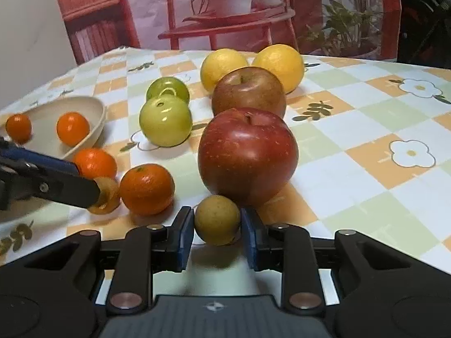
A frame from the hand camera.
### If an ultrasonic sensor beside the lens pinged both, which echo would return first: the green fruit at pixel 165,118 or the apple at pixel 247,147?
The apple

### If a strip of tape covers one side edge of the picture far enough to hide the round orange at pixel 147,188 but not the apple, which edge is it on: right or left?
Left

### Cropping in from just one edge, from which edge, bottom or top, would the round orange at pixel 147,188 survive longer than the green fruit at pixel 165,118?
Top

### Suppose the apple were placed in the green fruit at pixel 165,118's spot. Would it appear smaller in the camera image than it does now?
Yes

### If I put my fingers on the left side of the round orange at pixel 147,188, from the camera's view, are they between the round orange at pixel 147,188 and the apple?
No

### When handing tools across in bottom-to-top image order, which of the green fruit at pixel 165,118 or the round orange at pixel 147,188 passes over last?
The green fruit

